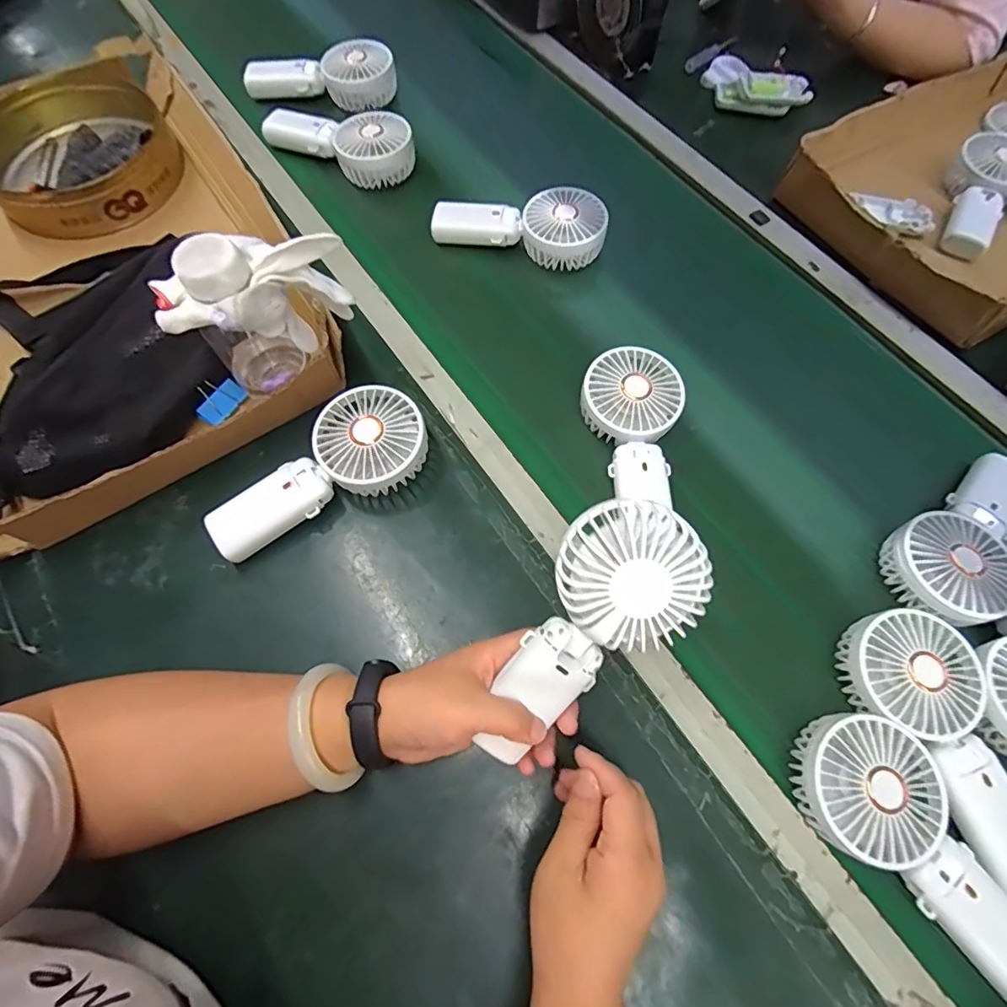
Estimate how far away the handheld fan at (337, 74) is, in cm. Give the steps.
Endpoints: (246, 92), (395, 69)
Real size ≈ 18.9 cm
Size in the image = √((395 - 246)² + (92 - 69)²) = 151 px
Focal length ≈ 520 px
Depth = focal length · real size / size in the image = 520 · 18.9 / 151 = 65.1 cm
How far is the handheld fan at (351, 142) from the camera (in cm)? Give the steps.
Endpoints: (263, 136), (414, 142)
Real size ≈ 17.6 cm
Size in the image = √((414 - 263)² + (142 - 136)²) = 151 px
Depth = focal length · real size / size in the image = 520 · 17.6 / 151 = 60.6 cm
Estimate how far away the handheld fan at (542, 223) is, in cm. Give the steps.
Endpoints: (431, 218), (608, 230)
Real size ≈ 19.0 cm
Size in the image = √((608 - 431)² + (230 - 218)²) = 177 px
Depth = focal length · real size / size in the image = 520 · 19.0 / 177 = 55.8 cm
